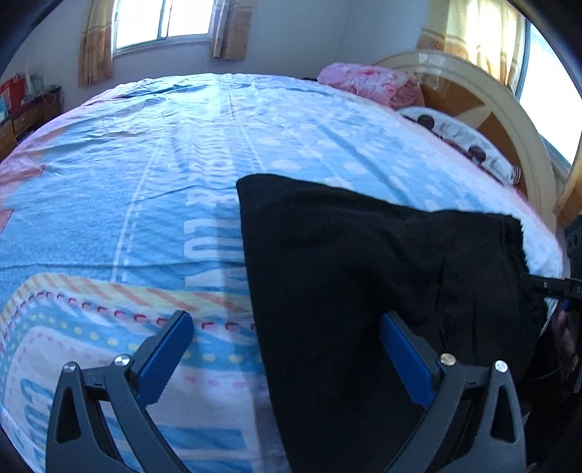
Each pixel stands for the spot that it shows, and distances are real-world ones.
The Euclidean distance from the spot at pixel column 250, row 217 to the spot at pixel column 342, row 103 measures 69.0 centimeters.
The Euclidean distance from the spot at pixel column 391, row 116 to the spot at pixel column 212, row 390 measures 94.1 centimeters.
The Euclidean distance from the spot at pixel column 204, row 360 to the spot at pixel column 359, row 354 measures 7.5 centimeters.
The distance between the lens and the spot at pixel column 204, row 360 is 9.5 centimeters.
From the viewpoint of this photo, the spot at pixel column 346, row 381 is 8.8 centimeters away.
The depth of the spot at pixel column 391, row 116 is 67.7 centimeters.
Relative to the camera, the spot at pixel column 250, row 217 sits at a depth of 13.2 centimeters.
